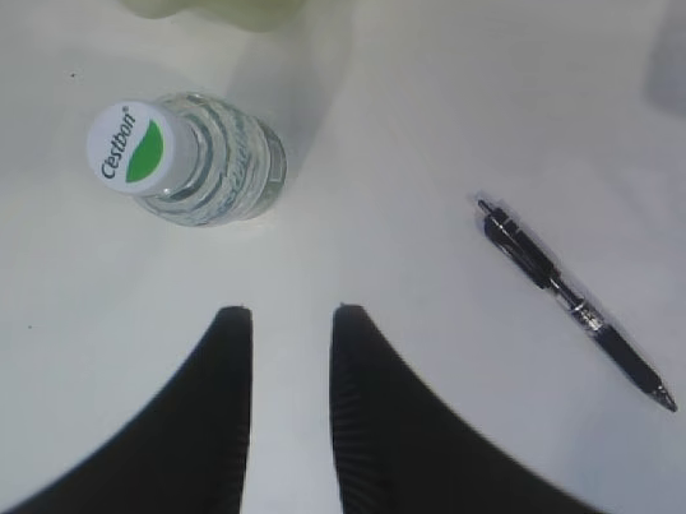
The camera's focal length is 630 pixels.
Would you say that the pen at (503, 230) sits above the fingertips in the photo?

Yes.

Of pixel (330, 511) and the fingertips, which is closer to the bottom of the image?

Pixel (330, 511) is nearer the bottom of the image than the fingertips.

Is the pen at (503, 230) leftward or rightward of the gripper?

right

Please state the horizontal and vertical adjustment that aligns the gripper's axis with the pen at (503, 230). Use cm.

Shift 12.0 cm right and 7.4 cm down.

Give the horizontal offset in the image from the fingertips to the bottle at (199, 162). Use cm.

3.1 cm left, roughly.

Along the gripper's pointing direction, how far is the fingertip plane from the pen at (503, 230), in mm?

Still 216 mm.

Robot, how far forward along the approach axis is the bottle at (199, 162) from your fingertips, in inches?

Something like 4.3 in.

